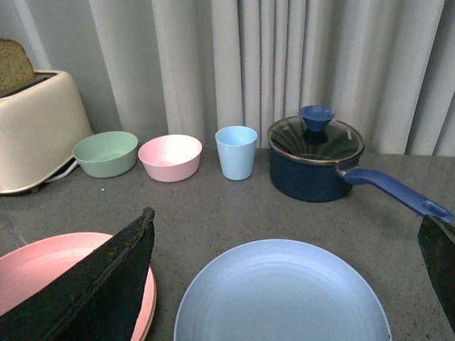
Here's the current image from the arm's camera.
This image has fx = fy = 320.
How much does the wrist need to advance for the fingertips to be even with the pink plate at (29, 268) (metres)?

I'd say 0.191 m.

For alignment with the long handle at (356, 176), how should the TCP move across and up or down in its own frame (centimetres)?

It's 13.6 cm right and 19.7 cm down in the gripper's frame.

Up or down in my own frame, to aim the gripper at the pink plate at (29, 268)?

In the gripper's frame, pointing straight at the pink plate at (29, 268) requires the gripper to move down.

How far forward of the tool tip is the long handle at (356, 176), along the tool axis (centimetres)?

That'd be 31.3 cm.

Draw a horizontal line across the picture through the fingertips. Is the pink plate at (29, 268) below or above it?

The pink plate at (29, 268) appears below the fingertips in the picture.

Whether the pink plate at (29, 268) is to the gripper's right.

no

